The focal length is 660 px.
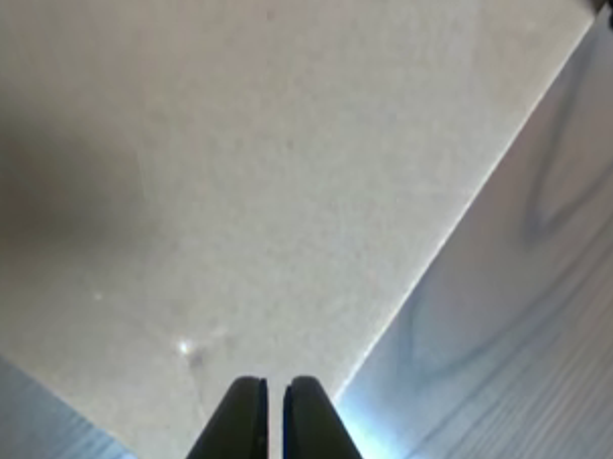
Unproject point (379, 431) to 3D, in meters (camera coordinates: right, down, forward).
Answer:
(0.032, 0.091, 0.309)

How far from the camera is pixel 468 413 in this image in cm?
32.9

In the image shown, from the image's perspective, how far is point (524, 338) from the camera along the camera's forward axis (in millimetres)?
340

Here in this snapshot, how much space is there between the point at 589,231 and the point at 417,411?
0.133m

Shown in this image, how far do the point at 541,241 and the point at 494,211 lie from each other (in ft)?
0.110

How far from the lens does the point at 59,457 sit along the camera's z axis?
25.1 centimetres

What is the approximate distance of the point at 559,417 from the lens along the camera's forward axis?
1.161 feet

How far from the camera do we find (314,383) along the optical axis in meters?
0.091

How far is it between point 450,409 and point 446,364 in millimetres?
22

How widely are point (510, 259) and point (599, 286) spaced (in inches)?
2.46

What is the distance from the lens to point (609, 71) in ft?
1.149

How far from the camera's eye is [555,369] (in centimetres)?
35.0

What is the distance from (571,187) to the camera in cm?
34.5

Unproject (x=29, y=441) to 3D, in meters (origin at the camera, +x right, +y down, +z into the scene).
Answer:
(-0.104, 0.079, 0.246)

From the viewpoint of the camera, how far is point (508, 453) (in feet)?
1.123

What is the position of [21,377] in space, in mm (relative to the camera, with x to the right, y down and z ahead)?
(-106, 55, 243)

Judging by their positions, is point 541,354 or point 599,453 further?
point 599,453

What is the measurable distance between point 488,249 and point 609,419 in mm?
126
